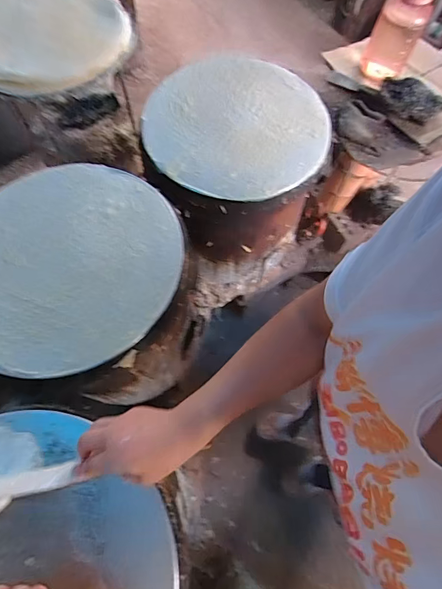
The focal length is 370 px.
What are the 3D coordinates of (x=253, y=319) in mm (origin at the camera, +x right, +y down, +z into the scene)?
(130, 100, 1496)

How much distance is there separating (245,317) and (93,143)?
32.59 inches

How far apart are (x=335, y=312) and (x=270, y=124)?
537mm

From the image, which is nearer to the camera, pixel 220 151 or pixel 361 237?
pixel 220 151

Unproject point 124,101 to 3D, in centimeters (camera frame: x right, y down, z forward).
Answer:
(-27.6, -55.4, 104.5)

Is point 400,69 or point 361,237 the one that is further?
point 361,237

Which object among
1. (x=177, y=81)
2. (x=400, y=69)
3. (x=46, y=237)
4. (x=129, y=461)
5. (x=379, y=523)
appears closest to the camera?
(x=379, y=523)

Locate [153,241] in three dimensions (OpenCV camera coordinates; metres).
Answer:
(-0.110, -0.086, 0.601)

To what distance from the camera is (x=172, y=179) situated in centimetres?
69.5

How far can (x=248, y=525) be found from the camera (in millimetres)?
1219

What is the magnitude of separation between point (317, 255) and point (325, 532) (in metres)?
0.893

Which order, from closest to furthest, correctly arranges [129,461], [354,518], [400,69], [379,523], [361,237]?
1. [379,523]
2. [354,518]
3. [129,461]
4. [400,69]
5. [361,237]

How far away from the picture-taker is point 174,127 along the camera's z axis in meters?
0.737

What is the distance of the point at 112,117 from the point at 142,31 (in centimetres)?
163.4

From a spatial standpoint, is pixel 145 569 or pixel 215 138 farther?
pixel 215 138

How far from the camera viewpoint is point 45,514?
1.446 feet

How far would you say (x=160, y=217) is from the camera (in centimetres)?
62.0

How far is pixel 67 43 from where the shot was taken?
0.823 meters

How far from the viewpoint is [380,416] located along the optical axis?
30.0 cm

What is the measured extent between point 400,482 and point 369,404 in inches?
2.33

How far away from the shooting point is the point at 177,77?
0.795 meters

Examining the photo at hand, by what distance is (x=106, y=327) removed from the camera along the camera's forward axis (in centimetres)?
54.1

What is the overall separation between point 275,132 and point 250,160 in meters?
0.090
